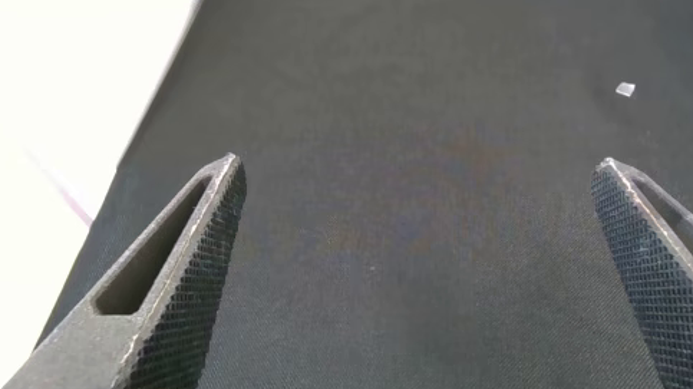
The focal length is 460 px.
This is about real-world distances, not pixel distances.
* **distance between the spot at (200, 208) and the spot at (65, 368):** 40 mm.
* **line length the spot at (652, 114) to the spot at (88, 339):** 475 mm.
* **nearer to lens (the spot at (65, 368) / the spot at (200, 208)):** The spot at (65, 368).
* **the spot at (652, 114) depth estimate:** 409 mm.
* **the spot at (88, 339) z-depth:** 75 mm.
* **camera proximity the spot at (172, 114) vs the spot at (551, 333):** The spot at (551, 333).
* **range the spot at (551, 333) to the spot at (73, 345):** 290 mm.
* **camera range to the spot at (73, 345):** 74 mm.
